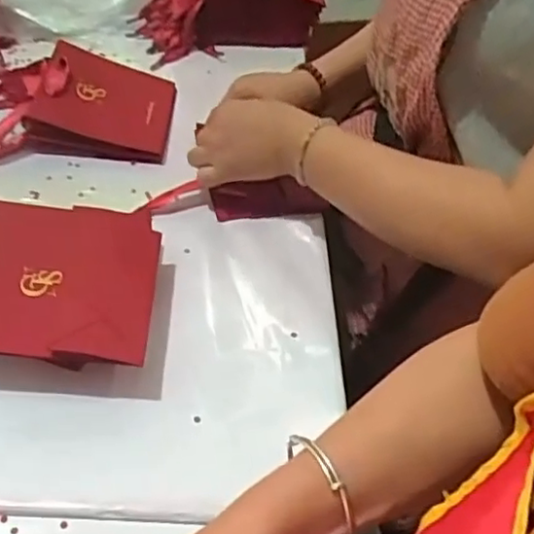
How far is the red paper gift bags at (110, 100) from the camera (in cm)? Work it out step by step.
Opposite edges: (31, 99), (166, 150)
True size ≈ 15.3 cm
Apparent size = √((166 - 31)² + (150 - 99)²) = 144 px
Focal length ≈ 660 px
Depth = focal length × true size / apparent size = 660 × 15.3 / 144 = 70.1 cm
